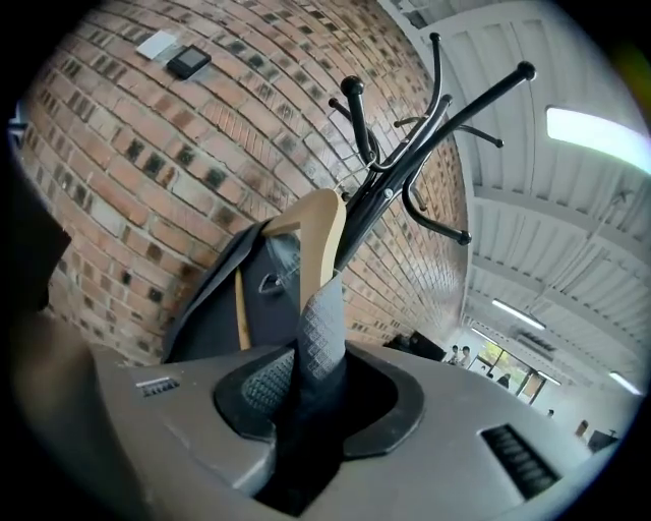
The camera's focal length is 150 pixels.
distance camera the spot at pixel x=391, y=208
Approximately 61.8 centimetres
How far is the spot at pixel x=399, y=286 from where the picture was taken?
Approximately 87.1 centimetres
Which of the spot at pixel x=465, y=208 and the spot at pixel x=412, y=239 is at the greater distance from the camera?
The spot at pixel x=465, y=208
